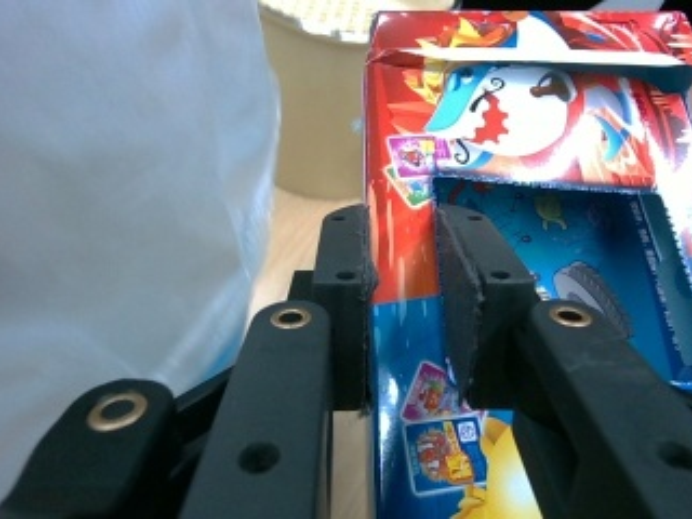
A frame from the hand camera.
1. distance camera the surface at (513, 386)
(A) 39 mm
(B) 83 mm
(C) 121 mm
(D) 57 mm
B
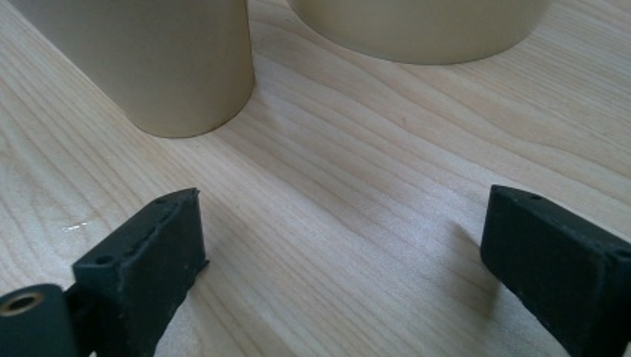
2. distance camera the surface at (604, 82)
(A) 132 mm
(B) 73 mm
A
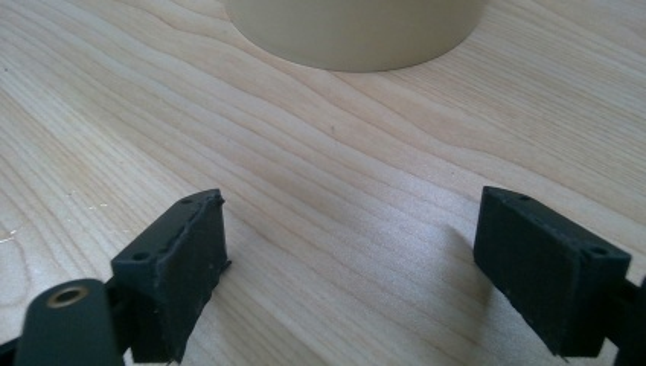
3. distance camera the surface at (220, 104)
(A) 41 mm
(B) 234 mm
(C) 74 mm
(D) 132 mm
D
